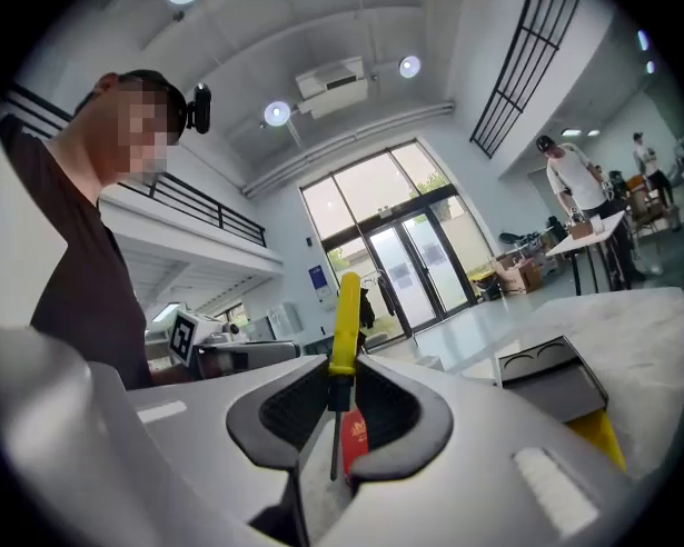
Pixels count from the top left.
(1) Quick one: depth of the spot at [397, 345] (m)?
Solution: 3.067 meters
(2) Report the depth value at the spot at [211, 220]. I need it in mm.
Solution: 2377 millimeters
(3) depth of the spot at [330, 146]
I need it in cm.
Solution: 349.1 centimeters
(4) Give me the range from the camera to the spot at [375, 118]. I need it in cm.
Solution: 346.9 centimeters
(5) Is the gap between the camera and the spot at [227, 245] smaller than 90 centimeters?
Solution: no
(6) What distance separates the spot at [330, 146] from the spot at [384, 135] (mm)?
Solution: 1436 millimeters
